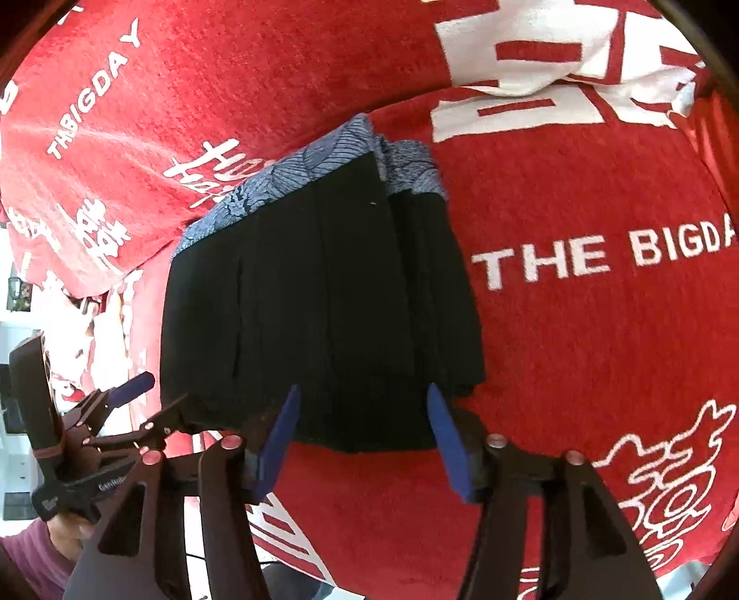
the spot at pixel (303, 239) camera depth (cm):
16.1
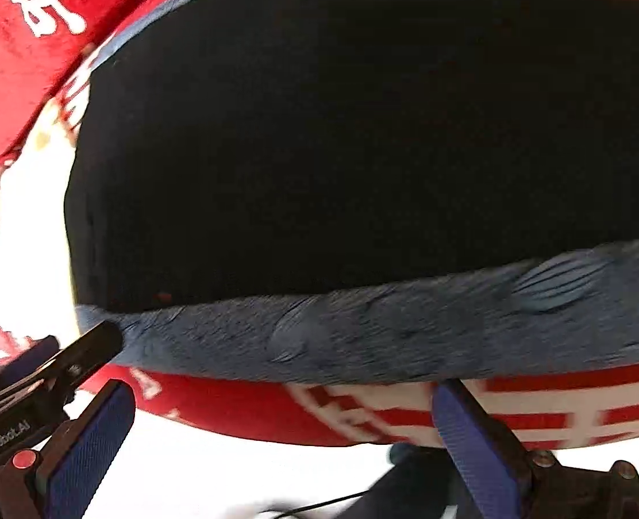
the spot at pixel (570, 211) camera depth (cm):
9.4
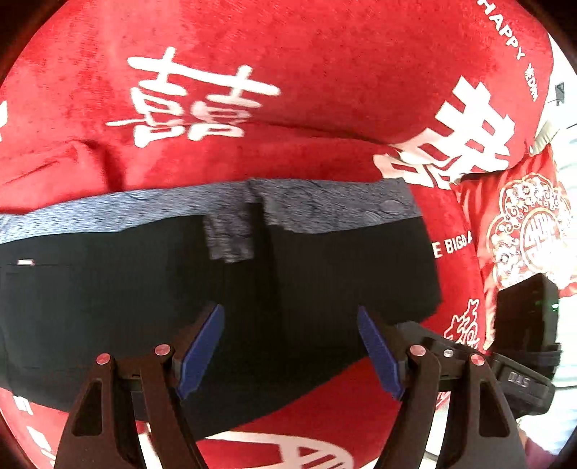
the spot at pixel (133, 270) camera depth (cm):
15.2
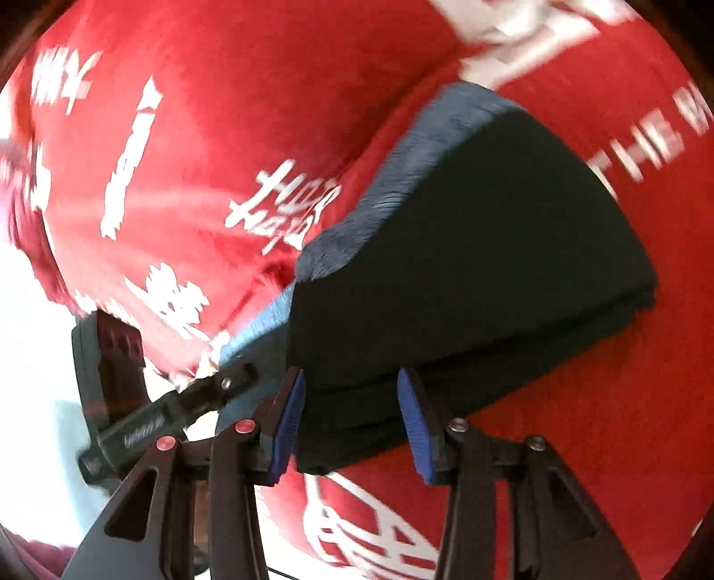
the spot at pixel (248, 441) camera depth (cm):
7.0
